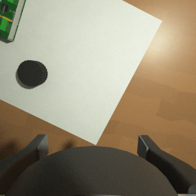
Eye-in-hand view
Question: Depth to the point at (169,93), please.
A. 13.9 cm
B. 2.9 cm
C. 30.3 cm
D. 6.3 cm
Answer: C

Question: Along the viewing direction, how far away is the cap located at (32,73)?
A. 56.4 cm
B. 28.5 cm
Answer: B

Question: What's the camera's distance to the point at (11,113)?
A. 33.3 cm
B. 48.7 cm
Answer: A

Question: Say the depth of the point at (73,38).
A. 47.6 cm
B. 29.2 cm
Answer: B

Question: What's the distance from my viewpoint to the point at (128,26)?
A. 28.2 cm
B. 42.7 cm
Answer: A

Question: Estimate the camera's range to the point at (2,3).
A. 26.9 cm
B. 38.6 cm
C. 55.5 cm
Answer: A

